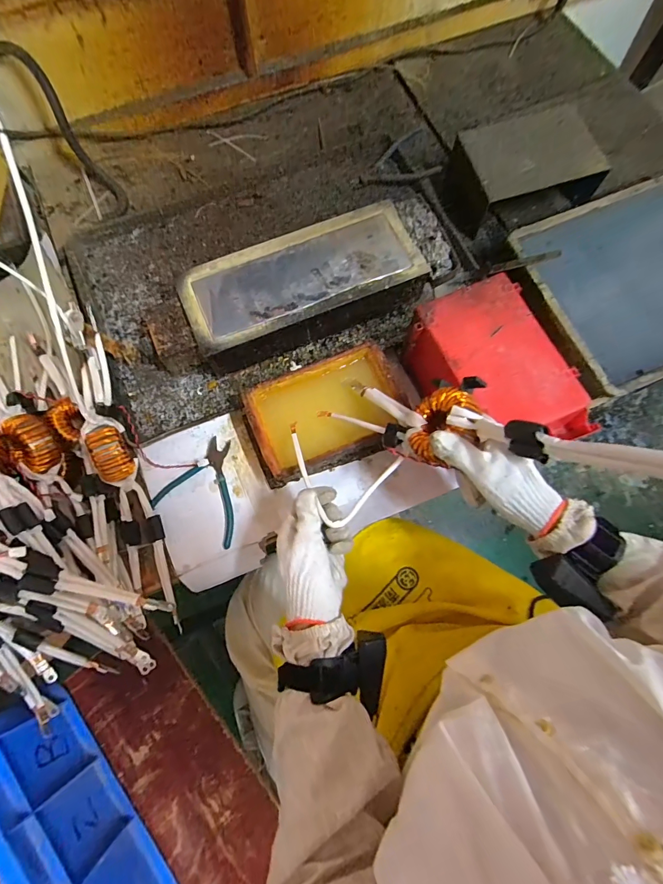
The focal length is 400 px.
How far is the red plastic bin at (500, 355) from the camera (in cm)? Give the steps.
Edges: (464, 287), (566, 439)
Actual size across the line of sight ~ 24.6 cm
Size in the image = sqrt((566 - 464)**2 + (439 - 287)**2) = 183 px
Distance from the camera = focal length * actual size / size in the image = 400 * 24.6 / 183 = 53.8 cm
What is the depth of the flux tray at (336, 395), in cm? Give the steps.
Edges: (252, 440), (404, 381)
Actual size across the line of sight ~ 22.6 cm
Size in the image = sqrt((404 - 252)**2 + (440 - 381)**2) = 163 px
Distance from the camera = focal length * actual size / size in the image = 400 * 22.6 / 163 = 55.5 cm
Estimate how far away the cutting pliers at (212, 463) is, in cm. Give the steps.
Edges: (225, 441), (226, 550)
Actual size across the line of sight ~ 15.1 cm
Size in the image = sqrt((226 - 225)**2 + (550 - 441)**2) = 109 px
Distance from the camera = focal length * actual size / size in the image = 400 * 15.1 / 109 = 55.4 cm
